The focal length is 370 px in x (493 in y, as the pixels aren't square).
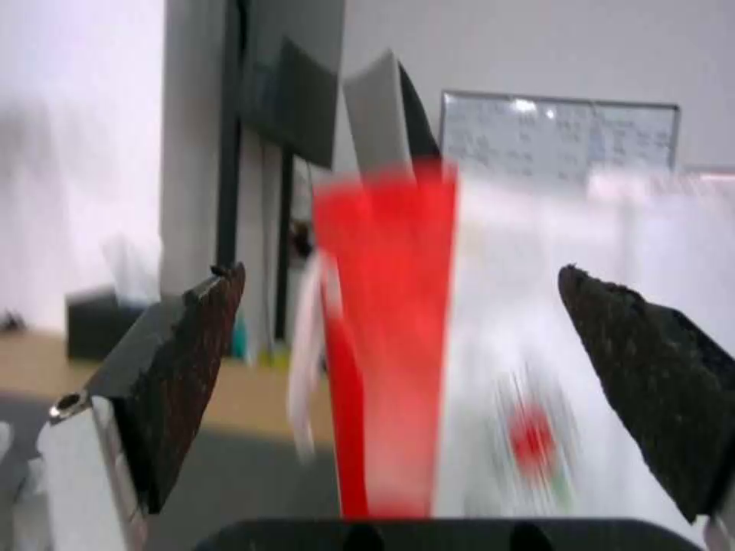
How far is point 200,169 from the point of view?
3.145 feet

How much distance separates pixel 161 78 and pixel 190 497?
0.668 meters

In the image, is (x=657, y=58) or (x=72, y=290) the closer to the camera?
(x=72, y=290)

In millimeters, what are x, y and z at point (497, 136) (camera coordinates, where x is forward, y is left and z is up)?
(2575, -884, 722)

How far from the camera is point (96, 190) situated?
0.829m

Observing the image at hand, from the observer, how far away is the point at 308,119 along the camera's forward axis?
4.183 ft

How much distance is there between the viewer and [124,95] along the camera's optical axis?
809mm

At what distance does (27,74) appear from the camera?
2.689ft

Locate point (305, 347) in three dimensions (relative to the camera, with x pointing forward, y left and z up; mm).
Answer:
(278, 48, -40)

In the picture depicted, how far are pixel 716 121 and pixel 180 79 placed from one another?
3253 mm

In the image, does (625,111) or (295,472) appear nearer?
(295,472)

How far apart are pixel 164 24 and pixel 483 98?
2221 millimetres

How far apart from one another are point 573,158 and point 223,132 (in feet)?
7.868

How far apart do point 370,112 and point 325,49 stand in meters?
0.404

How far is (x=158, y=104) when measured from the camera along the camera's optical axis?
0.805m

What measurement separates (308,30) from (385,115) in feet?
1.651

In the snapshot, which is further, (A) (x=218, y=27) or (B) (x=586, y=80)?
(B) (x=586, y=80)

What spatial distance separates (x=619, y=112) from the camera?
246.2 centimetres

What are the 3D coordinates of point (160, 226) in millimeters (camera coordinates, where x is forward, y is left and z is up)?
(838, 470, 84)

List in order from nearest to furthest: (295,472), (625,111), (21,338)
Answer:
(295,472), (21,338), (625,111)

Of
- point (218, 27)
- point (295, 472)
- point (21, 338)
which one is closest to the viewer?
point (295, 472)

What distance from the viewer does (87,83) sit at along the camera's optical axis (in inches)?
31.96

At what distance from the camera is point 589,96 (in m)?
2.635
